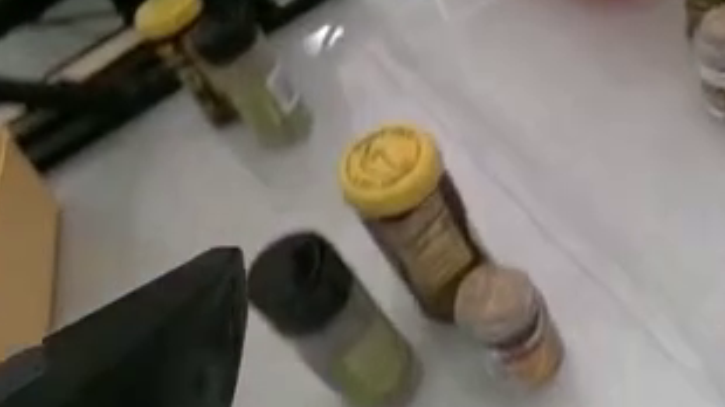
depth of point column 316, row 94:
607 mm
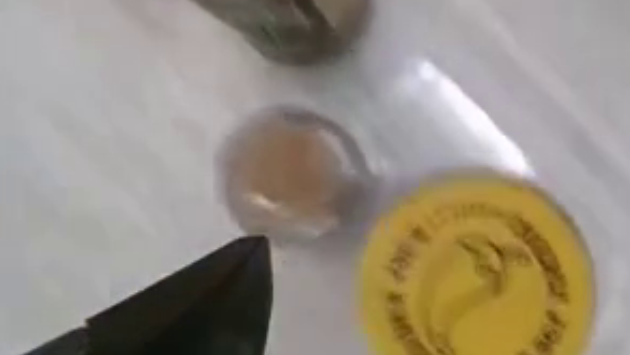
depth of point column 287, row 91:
252 mm
